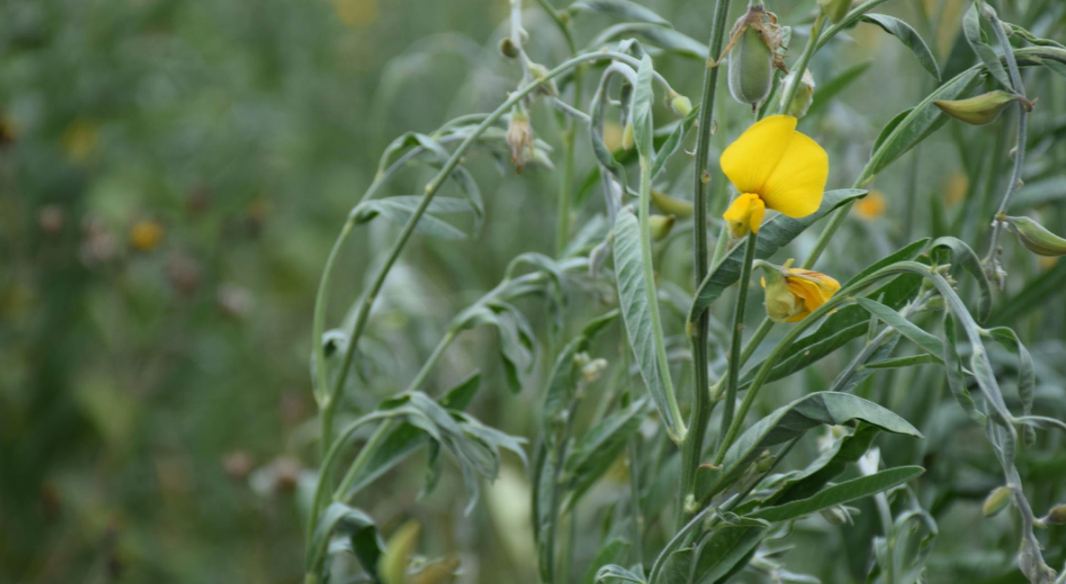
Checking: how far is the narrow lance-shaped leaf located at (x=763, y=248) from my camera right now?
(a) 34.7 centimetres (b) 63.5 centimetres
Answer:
a
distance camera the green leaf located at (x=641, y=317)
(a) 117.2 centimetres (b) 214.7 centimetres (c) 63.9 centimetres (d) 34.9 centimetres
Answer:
d
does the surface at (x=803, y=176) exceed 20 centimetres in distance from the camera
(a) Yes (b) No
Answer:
a
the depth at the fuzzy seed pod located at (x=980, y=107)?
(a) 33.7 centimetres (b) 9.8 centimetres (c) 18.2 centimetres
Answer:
a
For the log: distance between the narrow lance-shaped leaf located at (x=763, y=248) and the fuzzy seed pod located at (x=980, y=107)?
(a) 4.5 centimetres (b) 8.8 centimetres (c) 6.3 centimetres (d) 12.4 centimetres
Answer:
c
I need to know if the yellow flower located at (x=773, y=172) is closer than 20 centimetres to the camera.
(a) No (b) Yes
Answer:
a
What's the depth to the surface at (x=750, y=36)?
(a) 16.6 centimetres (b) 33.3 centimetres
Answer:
b
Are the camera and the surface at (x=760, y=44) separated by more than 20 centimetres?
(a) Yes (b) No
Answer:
a
